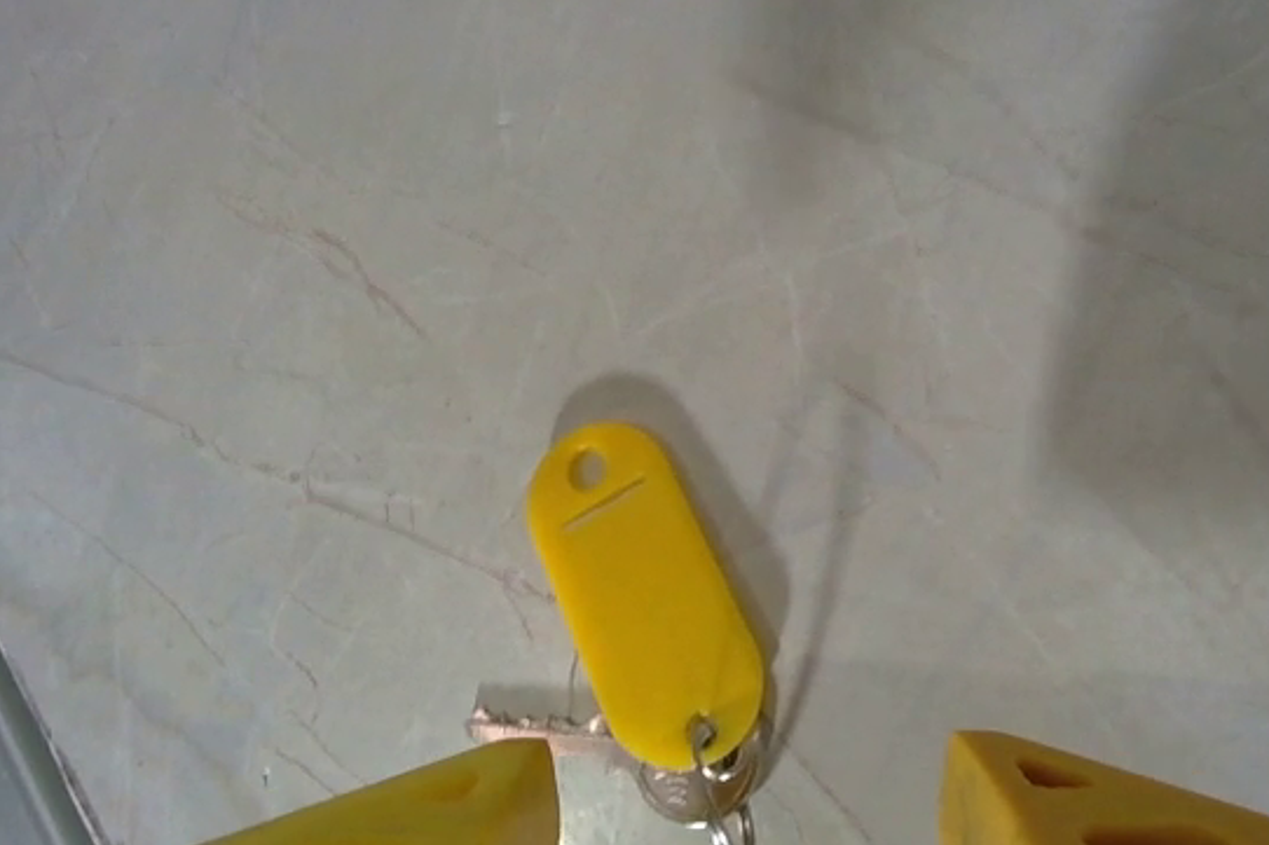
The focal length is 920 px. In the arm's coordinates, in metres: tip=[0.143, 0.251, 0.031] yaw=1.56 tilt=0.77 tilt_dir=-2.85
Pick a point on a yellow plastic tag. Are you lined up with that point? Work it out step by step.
Yellow plastic tag: at (645, 605)
Going straight down, the gripper lands at: (796, 771)
Offset right in the image ≈ -0.018 m
Offset up in the image ≈ 0.021 m
Image right, in the arm's axes = (cos(yaw), sin(yaw)) = (cos(1.56), sin(1.56)) = (0.011, 1.000)
Image up, in the arm's axes = (-sin(yaw), cos(yaw)) = (-1.000, 0.011)
Move = offset right × image right + offset up × image up = -0.018 × (0.011, 1.000) + 0.021 × (-1.000, 0.011) = (-0.021, -0.018) m
Target = tip + move = (0.143, 0.251) + (-0.021, -0.018) = (0.122, 0.233) m
Length of the move = √((-0.021)² + (-0.018)²) = 0.028 m
Lined up (within 0.02 m)? 0.028 ≥ 0.02, so no
